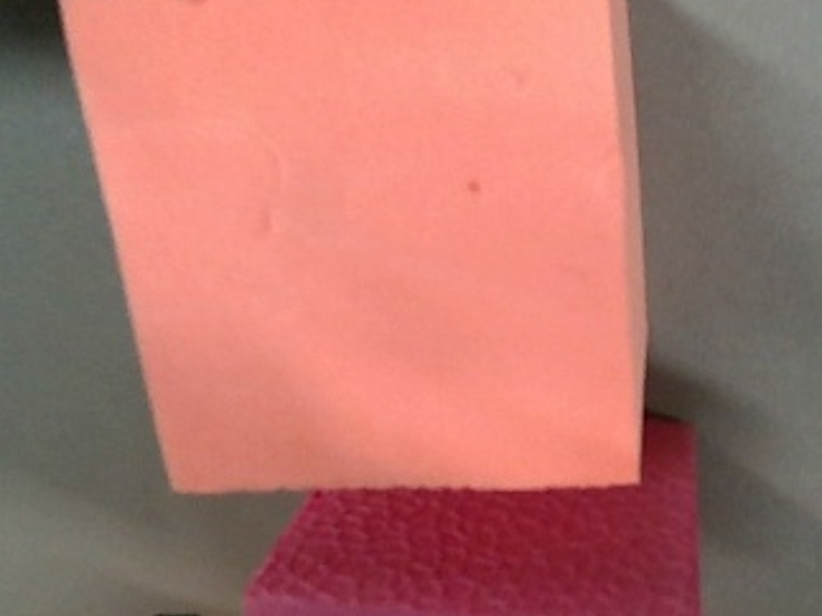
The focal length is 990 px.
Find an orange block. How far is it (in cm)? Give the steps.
Position in the image: (372, 176)
Edge pixels: (118, 253), (638, 210)
Apparent span = √((638 - 118)² + (253 - 210)²) = 522 px
Real span ≈ 6.0 cm
Distance = focal length · real span / apparent span = 990 · 6.0 / 522 = 11.4 cm
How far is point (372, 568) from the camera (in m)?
0.122
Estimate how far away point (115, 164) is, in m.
0.111
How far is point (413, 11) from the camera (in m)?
0.103
